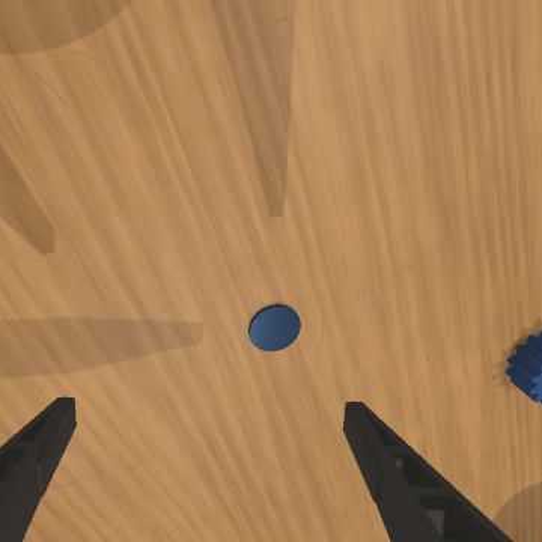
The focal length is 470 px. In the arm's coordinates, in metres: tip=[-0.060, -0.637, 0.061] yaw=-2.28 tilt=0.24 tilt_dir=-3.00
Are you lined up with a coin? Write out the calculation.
Coin: at (274, 327)
Where the gripper would land: (184, 310)
Error right in the picture: about 0.039 m
Error up in the picture: about -0.010 m
Picture right, in the arm's axes = (cos(yaw), sin(yaw)) = (cos(-2.28), sin(-2.28)) = (-0.651, -0.759)
Picture up, in the arm's axes = (-sin(yaw), cos(yaw)) = (0.759, -0.651)
Move = error right * picture right + error up * picture up = 0.039 * (-0.651, -0.759) + (-0.010) * (0.759, -0.651) = (-0.033, -0.023) m
Target = tip + move = (-0.060, -0.637) + (-0.033, -0.023) = (-0.093, -0.660) m
Distance to move = sqrt((-0.033)^2 + (-0.023)^2) = 0.040 m
Lined up (within 0.02 m)? 0.040 >= 0.02, so no
